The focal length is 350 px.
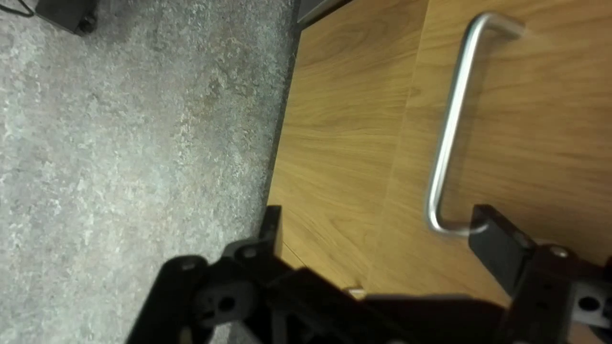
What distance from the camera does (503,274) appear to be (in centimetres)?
13.3

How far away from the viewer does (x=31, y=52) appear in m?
0.705

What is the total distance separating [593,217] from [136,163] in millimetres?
846

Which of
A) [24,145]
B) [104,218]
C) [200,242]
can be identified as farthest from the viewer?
[200,242]

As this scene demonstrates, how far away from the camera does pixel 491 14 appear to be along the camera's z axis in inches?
6.57

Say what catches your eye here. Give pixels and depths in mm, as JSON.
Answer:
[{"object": "metal handle", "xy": [450, 128], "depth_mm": 171}]

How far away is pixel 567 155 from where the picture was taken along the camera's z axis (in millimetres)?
147

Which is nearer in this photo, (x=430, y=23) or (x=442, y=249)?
(x=442, y=249)

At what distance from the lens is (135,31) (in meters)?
0.767

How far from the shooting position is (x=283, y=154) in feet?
2.669

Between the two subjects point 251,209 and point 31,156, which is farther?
point 251,209

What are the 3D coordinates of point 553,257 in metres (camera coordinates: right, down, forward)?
(0.078, 0.027, 0.112)

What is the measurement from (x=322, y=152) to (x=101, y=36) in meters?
0.545

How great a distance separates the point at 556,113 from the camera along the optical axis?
15.3cm

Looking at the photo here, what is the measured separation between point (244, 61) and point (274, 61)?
0.259 ft

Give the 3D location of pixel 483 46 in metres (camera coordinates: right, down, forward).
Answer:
(0.097, -0.070, 0.194)

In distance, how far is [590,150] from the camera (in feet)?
0.458

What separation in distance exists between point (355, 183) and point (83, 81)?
631 mm
